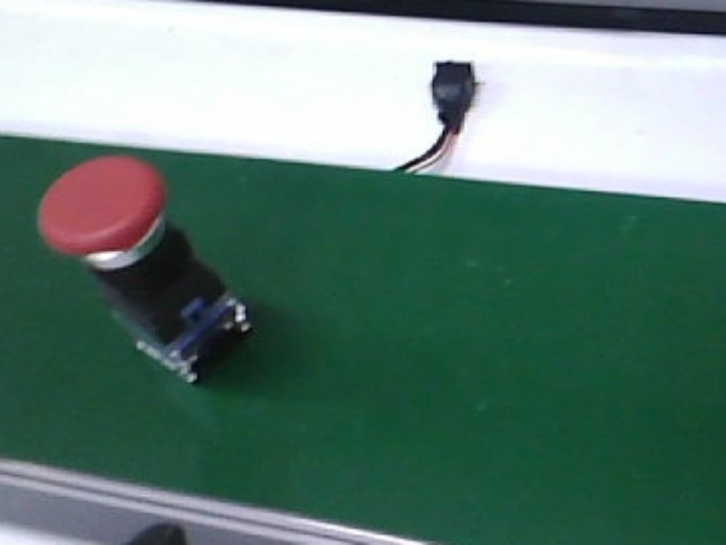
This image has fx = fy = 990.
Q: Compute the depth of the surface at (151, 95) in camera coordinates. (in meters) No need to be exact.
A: approximately 0.56 meters
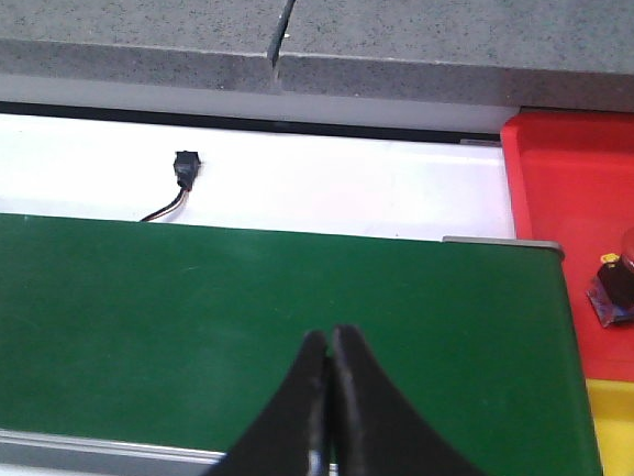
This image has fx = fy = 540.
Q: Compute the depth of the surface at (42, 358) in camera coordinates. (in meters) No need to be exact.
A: approximately 0.32 meters
